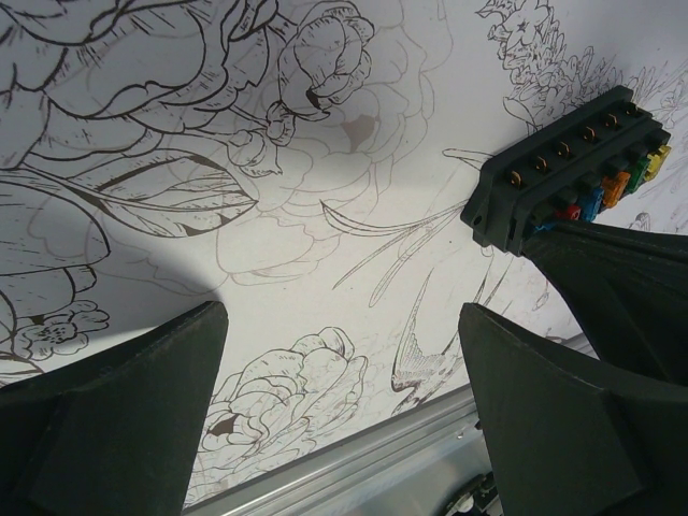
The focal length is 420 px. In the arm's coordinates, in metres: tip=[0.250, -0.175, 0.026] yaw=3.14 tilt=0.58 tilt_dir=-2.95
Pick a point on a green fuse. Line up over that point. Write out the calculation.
Green fuse: at (639, 171)
Where the gripper would land: (296, 271)
Gap right in the picture ≈ 0.164 m
Gap up in the picture ≈ 0.009 m
Picture right, in the arm's axes = (cos(yaw), sin(yaw)) = (cos(3.14), sin(3.14)) = (-1.000, 0.002)
Picture up, in the arm's axes = (-sin(yaw), cos(yaw)) = (-0.002, -1.000)
Move = gap right × picture right + gap up × picture up = 0.164 × (-1.000, 0.002) + 0.009 × (-0.002, -1.000) = (-0.164, -0.009) m
Goal = tip + move = (0.250, -0.175) + (-0.164, -0.009) = (0.086, -0.184) m
Length of the move = √((-0.164)² + (-0.009)²) = 0.164 m
Lined up before moving (within 0.02 m)? 0.164 ≥ 0.02, so no
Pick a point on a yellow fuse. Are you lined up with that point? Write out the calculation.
Yellow fuse: at (658, 158)
Where the gripper would land: (296, 271)
Gap right in the picture ≈ 0.176 m
Gap up in the picture ≈ 0.012 m
Picture right, in the arm's axes = (cos(yaw), sin(yaw)) = (cos(3.14), sin(3.14)) = (-1.000, 0.002)
Picture up, in the arm's axes = (-sin(yaw), cos(yaw)) = (-0.002, -1.000)
Move = gap right × picture right + gap up × picture up = 0.176 × (-1.000, 0.002) + 0.012 × (-0.002, -1.000) = (-0.176, -0.012) m
Goal = tip + move = (0.250, -0.175) + (-0.176, -0.012) = (0.074, -0.187) m
Length of the move = √((-0.176)² + (-0.012)²) = 0.176 m
Lined up (within 0.02 m)? 0.176 ≥ 0.02, so no
